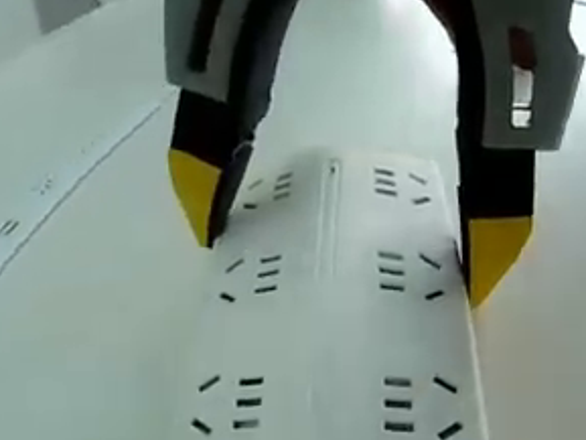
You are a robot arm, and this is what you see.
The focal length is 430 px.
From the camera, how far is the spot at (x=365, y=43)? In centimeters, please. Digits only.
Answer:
36.2
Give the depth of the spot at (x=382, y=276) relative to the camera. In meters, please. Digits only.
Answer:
0.129
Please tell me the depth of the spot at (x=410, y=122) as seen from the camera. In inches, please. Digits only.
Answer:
9.9
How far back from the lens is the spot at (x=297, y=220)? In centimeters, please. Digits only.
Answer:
15.0
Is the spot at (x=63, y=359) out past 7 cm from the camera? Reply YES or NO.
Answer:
YES
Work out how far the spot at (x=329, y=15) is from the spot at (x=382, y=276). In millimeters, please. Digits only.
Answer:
400
